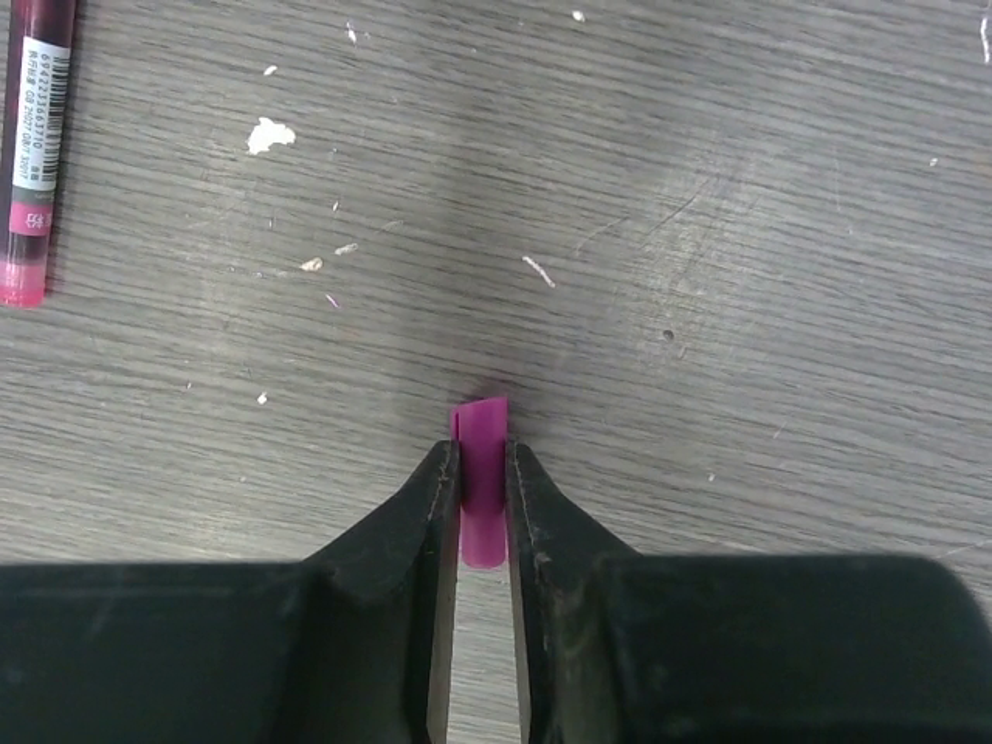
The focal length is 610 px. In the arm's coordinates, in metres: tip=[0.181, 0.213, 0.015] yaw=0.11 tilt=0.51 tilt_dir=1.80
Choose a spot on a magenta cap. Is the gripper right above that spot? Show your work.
Magenta cap: at (482, 427)
Going straight down, the gripper lands at: (478, 452)
Offset right in the image ≈ 0.002 m
Offset up in the image ≈ 0.008 m
Image right, in the arm's axes = (cos(yaw), sin(yaw)) = (cos(0.11), sin(0.11)) = (0.994, 0.110)
Image up, in the arm's axes = (-sin(yaw), cos(yaw)) = (-0.110, 0.994)
Move = offset right × image right + offset up × image up = 0.002 × (0.994, 0.110) + 0.008 × (-0.110, 0.994) = (0.001, 0.008) m
New position = tip + move = (0.181, 0.213) + (0.001, 0.008) = (0.182, 0.221) m
Distance to move = √(0.001² + 0.008²) = 0.008 m
Lined up (within 0.02 m)? 0.008 < 0.02, so yes
